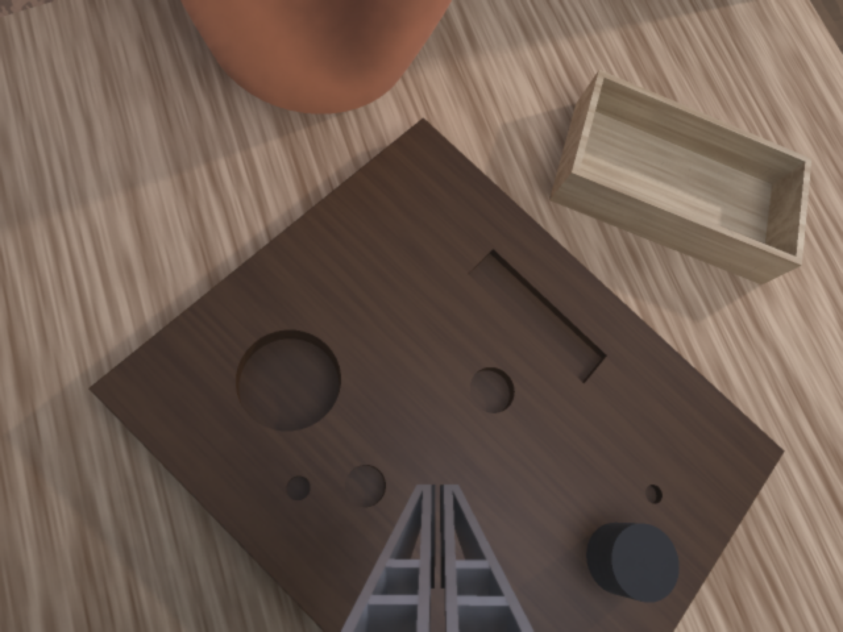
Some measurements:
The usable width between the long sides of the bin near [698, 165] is 4.2 cm.
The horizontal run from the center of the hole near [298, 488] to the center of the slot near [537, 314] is 8.9 cm.
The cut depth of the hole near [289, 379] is 1.0 cm.
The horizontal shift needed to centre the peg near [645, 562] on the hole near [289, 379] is 10.7 cm.
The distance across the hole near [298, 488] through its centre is 0.6 cm.
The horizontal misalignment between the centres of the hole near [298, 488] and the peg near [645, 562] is 9.3 cm.
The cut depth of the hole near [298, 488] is 0.4 cm.
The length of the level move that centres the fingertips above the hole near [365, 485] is 1.0 cm.
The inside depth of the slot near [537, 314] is 0.4 cm.
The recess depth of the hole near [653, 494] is 0.3 cm.
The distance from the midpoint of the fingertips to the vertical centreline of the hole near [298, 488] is 2.7 cm.
